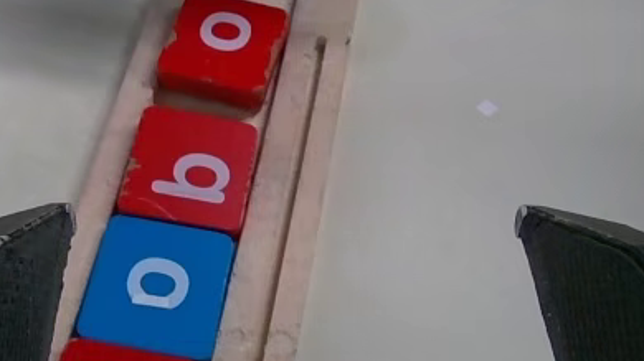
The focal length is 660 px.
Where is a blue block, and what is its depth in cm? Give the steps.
Pixel: (156, 294)
Opposite edges: (91, 272), (223, 300)
Span in the image = √((223 - 91)² + (300 - 272)²) = 135 px
Actual span ≈ 3.1 cm
Distance = focal length · actual span / span in the image = 660 · 3.1 / 135 = 15.2 cm
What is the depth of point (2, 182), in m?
0.171
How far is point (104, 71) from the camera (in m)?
0.188
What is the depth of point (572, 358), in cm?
8.7
